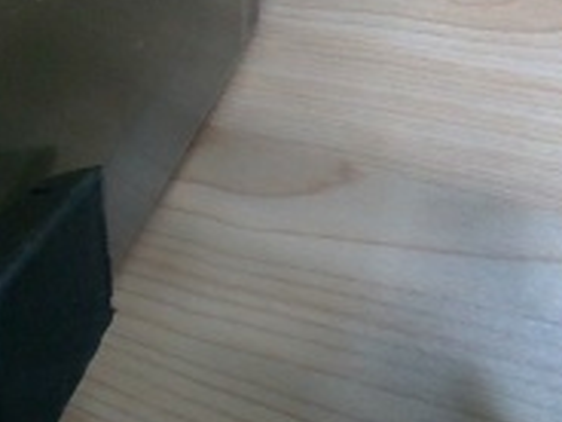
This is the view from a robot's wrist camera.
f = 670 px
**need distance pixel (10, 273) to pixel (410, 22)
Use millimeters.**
131 mm.

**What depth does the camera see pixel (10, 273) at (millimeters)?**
70 mm.

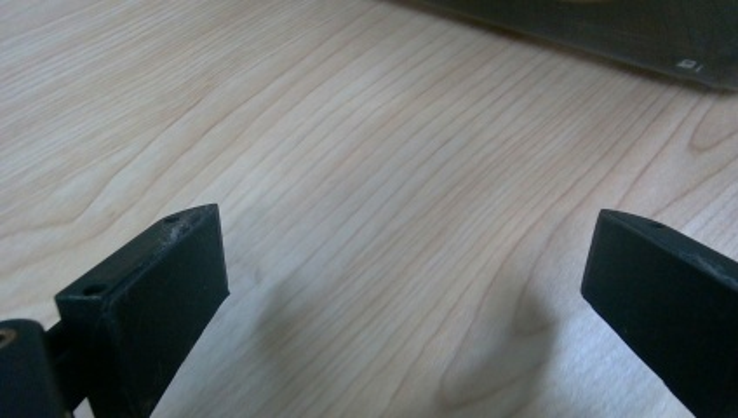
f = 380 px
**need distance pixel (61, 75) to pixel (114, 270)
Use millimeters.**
137 mm.

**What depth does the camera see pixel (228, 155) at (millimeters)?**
132 mm.

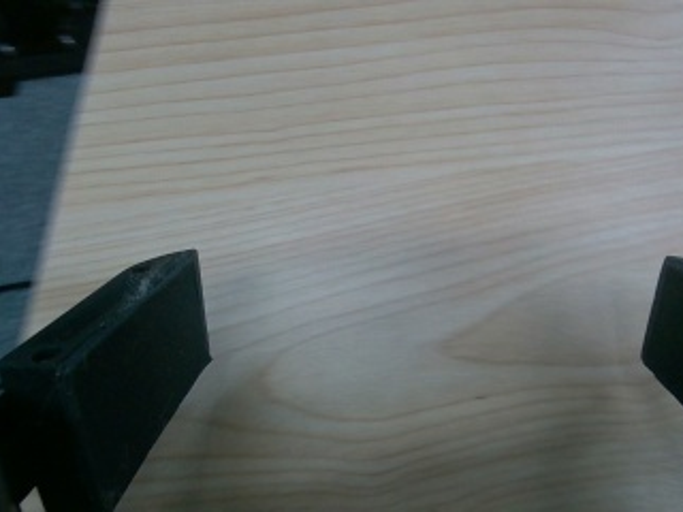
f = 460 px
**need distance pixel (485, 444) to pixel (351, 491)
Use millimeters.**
30 mm.

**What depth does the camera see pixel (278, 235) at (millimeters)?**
128 mm.

